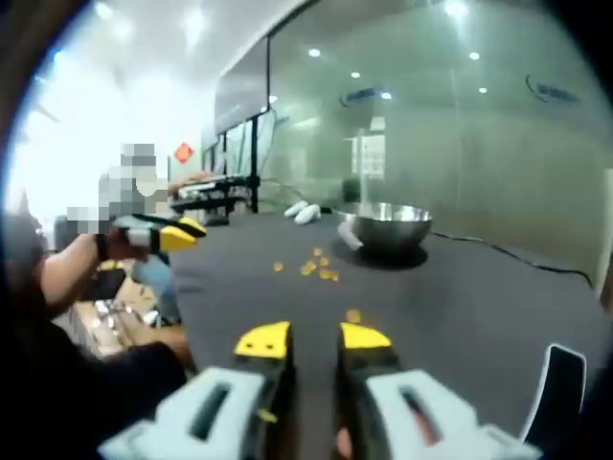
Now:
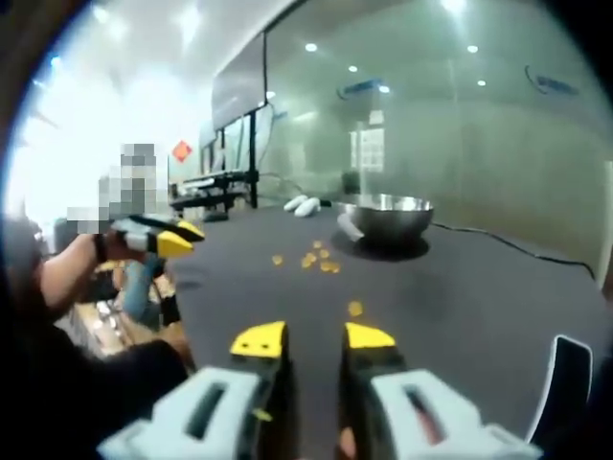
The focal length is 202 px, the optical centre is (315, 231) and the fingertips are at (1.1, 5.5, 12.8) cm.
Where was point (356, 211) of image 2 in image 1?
[356, 221]
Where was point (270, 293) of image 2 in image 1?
[271, 299]
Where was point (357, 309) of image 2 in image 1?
[356, 316]
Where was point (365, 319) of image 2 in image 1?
[362, 324]
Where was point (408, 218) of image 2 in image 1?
[406, 228]
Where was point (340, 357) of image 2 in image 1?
[336, 358]
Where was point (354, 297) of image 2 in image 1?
[353, 305]
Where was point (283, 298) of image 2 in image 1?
[284, 303]
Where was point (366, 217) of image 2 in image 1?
[365, 227]
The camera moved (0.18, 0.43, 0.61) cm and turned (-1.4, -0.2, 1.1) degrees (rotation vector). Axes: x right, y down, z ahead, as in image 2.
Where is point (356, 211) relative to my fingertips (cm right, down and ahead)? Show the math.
Same point in image 1: (356, 221)
Lens distortion: small
Without the rotation = (356, 221) rotated by (1.4, 0.2, -1.1) degrees = (357, 215)
Shift in y = 215 - 211 = 4 px, too small to triangulate
Estimated depth: about 29.8 cm
Right of the camera: about 6.2 cm
Down from the camera: about -3.1 cm
Offset = (right, down, depth) - fingertips = (6.2, -3.1, 29.8) - (1.1, 5.5, 12.8) = (5.1, -8.6, 17.0) cm
Between the fingers? no
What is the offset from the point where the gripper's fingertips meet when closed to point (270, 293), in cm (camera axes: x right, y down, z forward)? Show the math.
Same point in image 1: (271, 299)
Lens distortion: small
Without the rotation = (271, 299) rotated by (1.4, 0.2, -1.1) degrees = (273, 294)
Shift in x = 273 - 270 = 3 px, too small to triangulate
Estimated depth: about 23.8 cm
Right of the camera: about -5.6 cm
Down from the camera: about 7.7 cm
Offset = (right, down, depth) - fingertips = (-5.6, 7.7, 23.8) - (1.1, 5.5, 12.8) = (-6.7, 2.2, 11.0) cm
Between the fingers? no
